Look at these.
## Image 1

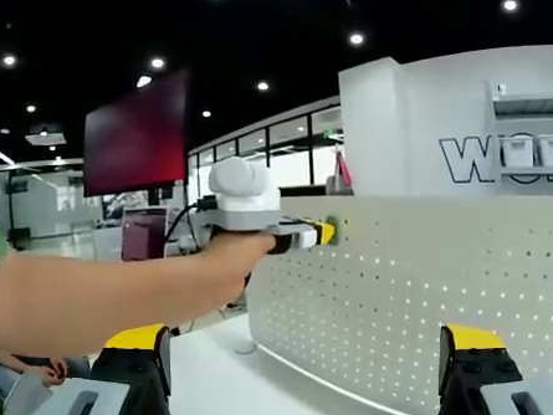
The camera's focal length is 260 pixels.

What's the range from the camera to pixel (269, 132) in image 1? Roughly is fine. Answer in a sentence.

Pixel (269, 132) in image 1 appears at a camera distance of 4.89 m.

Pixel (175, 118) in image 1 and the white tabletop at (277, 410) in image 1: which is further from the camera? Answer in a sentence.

Of pixel (175, 118) in image 1 and the white tabletop at (277, 410) in image 1, the camera is farther from pixel (175, 118) in image 1.

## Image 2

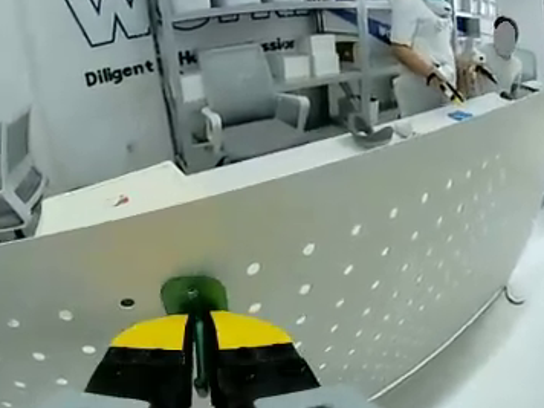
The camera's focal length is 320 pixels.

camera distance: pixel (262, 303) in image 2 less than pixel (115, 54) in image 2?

yes

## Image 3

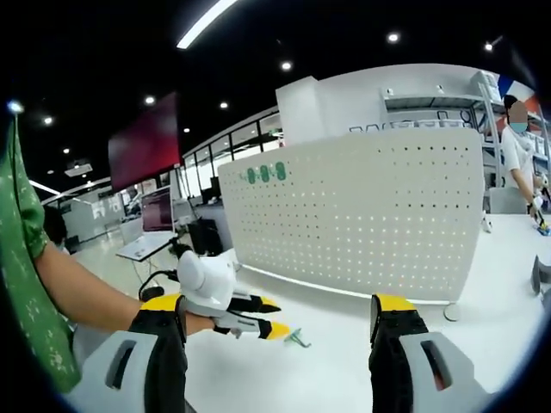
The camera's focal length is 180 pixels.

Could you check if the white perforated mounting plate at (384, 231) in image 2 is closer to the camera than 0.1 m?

no

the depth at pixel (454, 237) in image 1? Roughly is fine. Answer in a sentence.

From where the picture was taken, pixel (454, 237) in image 1 is about 0.25 m away.

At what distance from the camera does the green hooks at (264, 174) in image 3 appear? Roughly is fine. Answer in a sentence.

Looking through the camera, the green hooks at (264, 174) in image 3 is about 0.46 m away.

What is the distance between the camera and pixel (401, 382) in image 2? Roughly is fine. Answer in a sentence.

Pixel (401, 382) in image 2 has a depth from the camera of 0.38 m.

